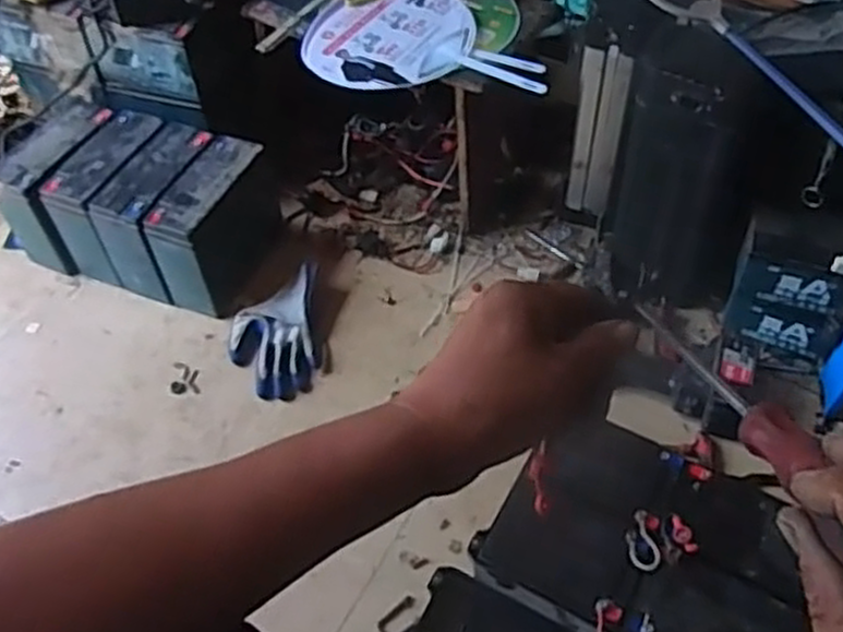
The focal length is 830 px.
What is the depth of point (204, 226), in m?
1.101
